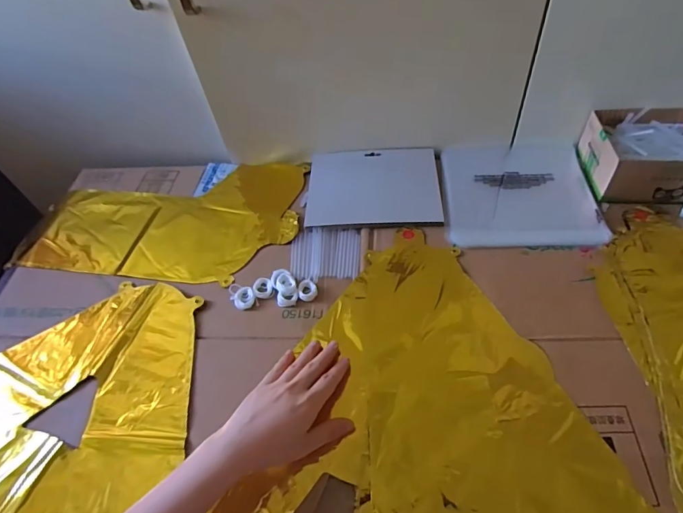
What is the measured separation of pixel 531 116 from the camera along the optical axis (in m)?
0.762

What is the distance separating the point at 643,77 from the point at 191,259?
76.5 centimetres

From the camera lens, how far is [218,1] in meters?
0.557

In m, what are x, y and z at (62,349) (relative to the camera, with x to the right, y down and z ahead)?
(-0.325, 0.110, 0.515)

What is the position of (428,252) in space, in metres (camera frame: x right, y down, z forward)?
(0.117, -0.004, 0.550)

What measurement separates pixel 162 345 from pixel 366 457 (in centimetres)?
27.0

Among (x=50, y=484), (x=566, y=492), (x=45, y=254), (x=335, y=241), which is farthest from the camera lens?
(x=45, y=254)

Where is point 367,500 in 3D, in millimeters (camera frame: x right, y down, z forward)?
(25, 225, 375)

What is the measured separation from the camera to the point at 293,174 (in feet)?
2.346

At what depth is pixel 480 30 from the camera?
25.08 inches

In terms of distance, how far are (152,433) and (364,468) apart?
21.9 centimetres

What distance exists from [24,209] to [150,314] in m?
0.853

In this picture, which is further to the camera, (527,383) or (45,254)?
(45,254)

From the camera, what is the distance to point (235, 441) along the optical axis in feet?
1.193

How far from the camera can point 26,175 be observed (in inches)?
37.14

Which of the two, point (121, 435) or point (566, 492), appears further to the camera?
point (121, 435)

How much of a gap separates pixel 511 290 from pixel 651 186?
0.855 feet

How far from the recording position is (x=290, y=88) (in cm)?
65.8

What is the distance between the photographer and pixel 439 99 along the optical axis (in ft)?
2.244

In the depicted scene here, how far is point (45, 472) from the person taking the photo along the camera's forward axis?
1.404 feet

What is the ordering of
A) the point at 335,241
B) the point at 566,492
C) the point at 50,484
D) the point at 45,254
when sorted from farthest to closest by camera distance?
the point at 45,254 > the point at 335,241 > the point at 50,484 > the point at 566,492

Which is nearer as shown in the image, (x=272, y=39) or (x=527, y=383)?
(x=527, y=383)

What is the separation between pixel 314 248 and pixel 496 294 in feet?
0.799
